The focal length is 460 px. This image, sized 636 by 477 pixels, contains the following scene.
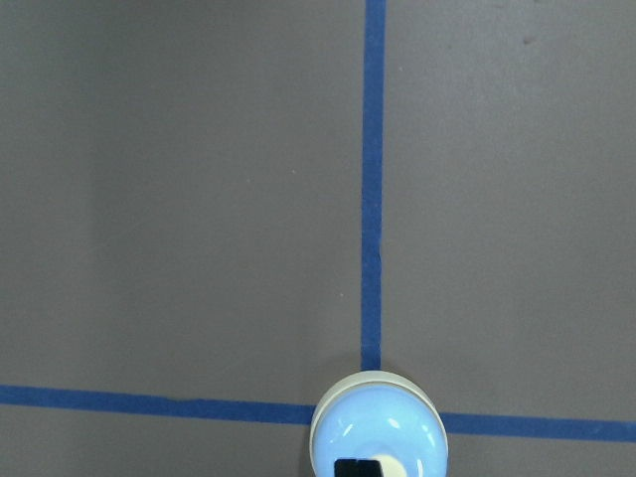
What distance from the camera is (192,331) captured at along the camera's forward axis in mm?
229

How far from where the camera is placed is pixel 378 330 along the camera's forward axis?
0.224m

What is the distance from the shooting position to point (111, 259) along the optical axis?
0.232 m

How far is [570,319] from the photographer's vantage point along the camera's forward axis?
0.718 ft

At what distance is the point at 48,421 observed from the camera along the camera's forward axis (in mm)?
233

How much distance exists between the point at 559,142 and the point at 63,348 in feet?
0.877

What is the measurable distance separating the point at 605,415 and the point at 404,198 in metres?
0.141

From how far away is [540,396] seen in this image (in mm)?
219

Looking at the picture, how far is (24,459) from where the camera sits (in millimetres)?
234

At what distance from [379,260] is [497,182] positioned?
0.225ft

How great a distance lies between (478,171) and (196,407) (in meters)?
0.181

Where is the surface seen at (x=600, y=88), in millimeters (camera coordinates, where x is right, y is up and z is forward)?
(136, 71, 220)

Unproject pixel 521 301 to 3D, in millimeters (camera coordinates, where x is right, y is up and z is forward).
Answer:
(98, -31, 220)

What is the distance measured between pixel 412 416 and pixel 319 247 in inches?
3.43

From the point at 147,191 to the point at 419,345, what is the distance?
0.511 ft

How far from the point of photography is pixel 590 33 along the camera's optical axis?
221 millimetres

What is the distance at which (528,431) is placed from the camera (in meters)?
0.219

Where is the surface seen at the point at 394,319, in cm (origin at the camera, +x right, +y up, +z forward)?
(3.7, -4.0, 22.4)
